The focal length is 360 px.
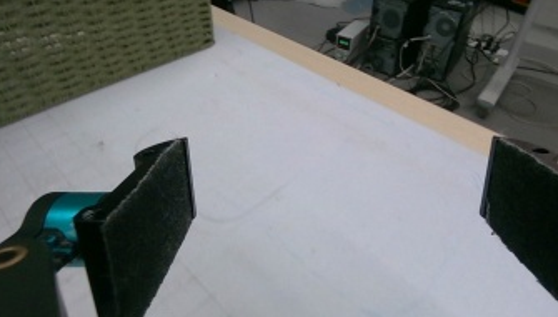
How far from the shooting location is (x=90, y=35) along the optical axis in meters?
0.384

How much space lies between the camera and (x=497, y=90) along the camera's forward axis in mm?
1470

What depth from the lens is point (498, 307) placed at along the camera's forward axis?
0.230 m

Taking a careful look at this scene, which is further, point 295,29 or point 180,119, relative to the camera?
point 295,29

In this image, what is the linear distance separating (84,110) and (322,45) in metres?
1.733

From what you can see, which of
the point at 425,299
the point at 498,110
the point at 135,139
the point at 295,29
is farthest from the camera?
the point at 295,29

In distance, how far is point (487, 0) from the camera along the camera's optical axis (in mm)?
2362

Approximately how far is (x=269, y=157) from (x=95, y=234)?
275 millimetres

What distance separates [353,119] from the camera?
1.238 ft

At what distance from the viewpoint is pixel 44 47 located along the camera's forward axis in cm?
35.9

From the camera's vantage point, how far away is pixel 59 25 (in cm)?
35.8

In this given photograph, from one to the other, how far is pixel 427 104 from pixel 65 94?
40.6cm

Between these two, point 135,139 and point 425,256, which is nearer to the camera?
point 425,256

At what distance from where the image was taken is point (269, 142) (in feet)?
1.154

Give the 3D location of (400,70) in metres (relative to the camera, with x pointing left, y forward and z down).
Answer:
(-0.578, 1.671, -0.415)

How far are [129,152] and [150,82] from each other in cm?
12.2

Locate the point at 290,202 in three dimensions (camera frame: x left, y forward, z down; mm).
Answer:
(-10, 296, 36)
